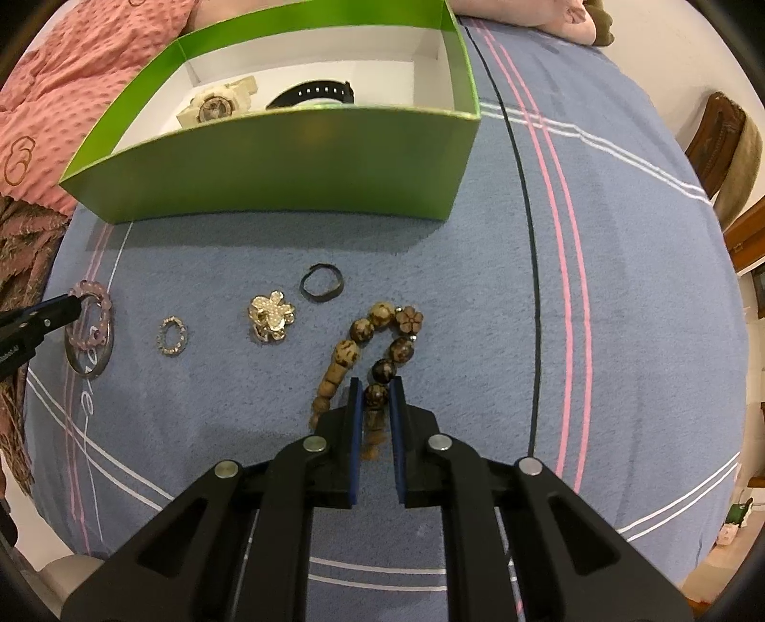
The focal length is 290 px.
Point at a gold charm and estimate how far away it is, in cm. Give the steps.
Pixel: (269, 314)
Edge pixels: (267, 297), (280, 339)
Size in the image = √((280 − 267)² + (339 − 297)²) = 44 px
True size ≈ 2.1 cm
Distance = focal length × true size ÷ size in the image = 290 × 2.1 ÷ 44 = 13.8 cm
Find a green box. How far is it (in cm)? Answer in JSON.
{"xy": [391, 152], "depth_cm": 10.7}
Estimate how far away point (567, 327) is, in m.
0.136
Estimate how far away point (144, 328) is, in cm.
14.2
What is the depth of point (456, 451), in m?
0.074
